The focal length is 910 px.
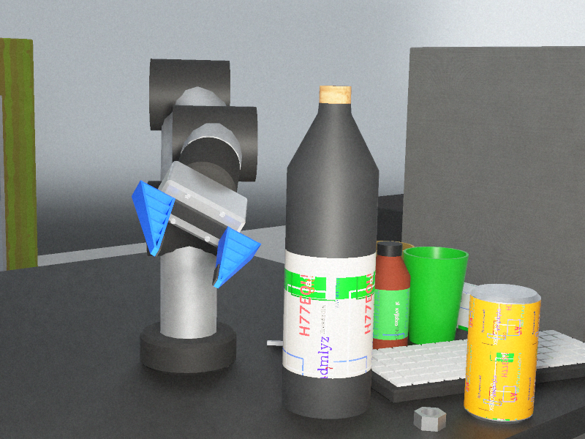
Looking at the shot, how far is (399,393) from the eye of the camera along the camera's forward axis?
905 mm

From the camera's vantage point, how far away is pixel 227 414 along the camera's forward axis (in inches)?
34.18

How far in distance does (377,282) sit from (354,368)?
0.715 ft

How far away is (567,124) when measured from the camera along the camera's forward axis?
8.252ft

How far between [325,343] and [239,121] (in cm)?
25.8

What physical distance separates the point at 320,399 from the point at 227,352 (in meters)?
0.167

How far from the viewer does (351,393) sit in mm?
865

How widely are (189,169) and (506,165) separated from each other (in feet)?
6.504

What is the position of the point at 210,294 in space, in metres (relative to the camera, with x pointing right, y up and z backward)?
(-0.090, -0.082, -0.995)

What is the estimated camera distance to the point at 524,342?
0.847 meters

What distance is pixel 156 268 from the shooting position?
1493mm

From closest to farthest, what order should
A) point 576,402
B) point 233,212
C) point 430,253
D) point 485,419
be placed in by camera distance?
point 233,212 → point 485,419 → point 576,402 → point 430,253

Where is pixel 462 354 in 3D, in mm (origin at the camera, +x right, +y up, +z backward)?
(189, -150, -1016)

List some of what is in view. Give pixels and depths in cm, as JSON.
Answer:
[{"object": "can", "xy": [502, 353], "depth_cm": 84.6}, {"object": "cup", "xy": [434, 292], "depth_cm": 108.3}, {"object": "bottle", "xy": [330, 265], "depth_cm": 83.9}]

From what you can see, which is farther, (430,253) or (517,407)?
(430,253)

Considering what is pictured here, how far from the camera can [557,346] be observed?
1055 millimetres

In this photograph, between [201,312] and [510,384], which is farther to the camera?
[201,312]

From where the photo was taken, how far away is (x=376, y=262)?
3.528 feet
